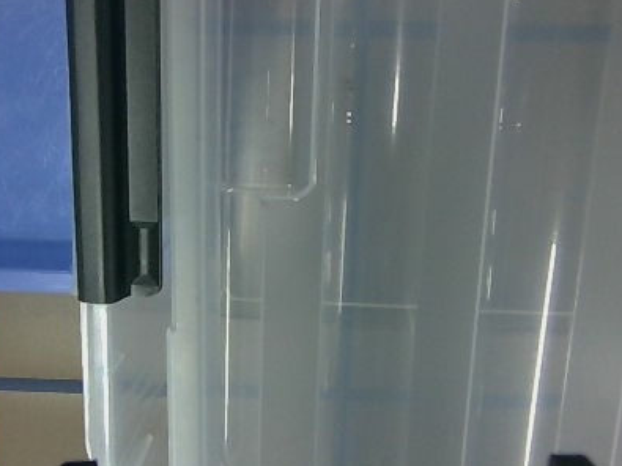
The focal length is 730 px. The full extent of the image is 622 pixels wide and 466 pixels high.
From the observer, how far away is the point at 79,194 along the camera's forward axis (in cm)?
28.0

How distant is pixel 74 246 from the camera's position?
0.29 metres

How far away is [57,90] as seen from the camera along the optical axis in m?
0.43

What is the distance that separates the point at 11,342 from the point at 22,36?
20.2 cm

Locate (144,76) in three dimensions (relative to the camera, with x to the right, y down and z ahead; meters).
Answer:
(-0.064, -0.060, 0.275)

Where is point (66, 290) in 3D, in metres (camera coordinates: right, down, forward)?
(-0.152, 0.036, 0.446)

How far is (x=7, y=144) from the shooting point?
44.2 cm

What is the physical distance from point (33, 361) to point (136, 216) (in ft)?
0.81

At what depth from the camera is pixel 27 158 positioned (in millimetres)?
444

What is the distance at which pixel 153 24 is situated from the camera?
0.886 feet

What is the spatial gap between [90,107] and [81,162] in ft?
0.07

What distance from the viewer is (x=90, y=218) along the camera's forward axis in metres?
0.28

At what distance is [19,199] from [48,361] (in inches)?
4.49

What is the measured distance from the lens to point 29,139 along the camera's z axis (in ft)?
1.45

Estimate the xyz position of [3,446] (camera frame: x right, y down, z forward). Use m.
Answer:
(-0.216, 0.150, 0.506)

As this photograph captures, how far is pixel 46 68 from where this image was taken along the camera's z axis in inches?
16.89
